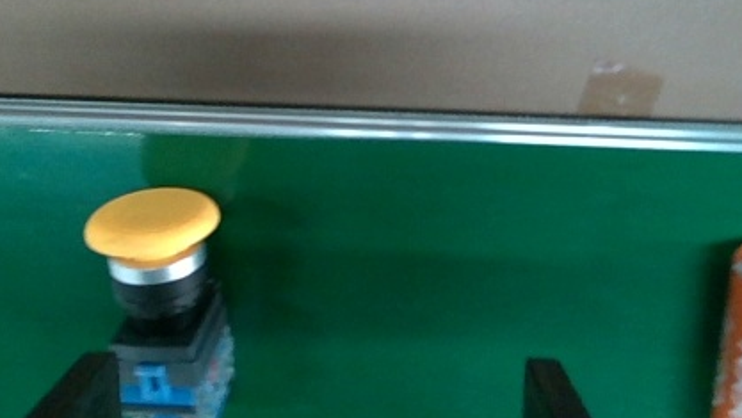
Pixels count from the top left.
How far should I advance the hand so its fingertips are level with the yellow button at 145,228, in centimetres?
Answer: Looks like 4.6 cm.
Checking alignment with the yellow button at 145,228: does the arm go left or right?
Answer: That's left.
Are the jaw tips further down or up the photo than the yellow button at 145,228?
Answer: The jaw tips are further down in the photo.
